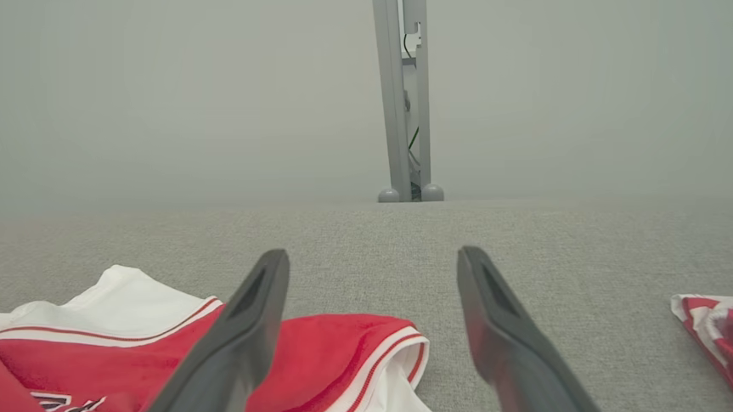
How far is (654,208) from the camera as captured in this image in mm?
381

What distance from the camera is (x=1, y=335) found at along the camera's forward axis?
0.234 meters

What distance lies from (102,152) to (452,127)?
0.624 metres

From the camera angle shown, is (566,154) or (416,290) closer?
(416,290)

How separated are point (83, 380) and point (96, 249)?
24.2 cm

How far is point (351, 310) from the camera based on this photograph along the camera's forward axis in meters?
0.287

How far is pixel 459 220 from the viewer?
0.392 metres

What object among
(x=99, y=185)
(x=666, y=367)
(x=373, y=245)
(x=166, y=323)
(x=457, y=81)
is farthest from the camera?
(x=99, y=185)

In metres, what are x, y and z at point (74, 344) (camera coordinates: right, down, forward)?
(-0.172, 0.081, 0.241)

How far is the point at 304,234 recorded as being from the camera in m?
0.392

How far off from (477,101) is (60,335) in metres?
0.598

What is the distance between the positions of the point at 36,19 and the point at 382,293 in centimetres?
73.5

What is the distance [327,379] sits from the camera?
0.663 ft

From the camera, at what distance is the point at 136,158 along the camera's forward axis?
0.761m

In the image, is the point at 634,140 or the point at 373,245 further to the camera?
the point at 634,140

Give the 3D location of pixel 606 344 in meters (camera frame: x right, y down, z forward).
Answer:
(0.141, 0.081, 0.241)

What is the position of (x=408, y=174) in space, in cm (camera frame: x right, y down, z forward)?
(7.4, -5.5, 74.3)

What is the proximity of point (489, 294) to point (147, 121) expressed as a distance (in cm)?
77.3

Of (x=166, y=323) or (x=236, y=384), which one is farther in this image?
(x=166, y=323)

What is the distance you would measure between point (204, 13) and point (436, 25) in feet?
1.131

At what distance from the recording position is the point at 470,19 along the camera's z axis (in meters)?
0.607

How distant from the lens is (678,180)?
2.205 feet

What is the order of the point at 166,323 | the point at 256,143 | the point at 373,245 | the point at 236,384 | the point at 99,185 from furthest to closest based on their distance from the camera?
the point at 99,185 > the point at 256,143 > the point at 373,245 > the point at 166,323 > the point at 236,384
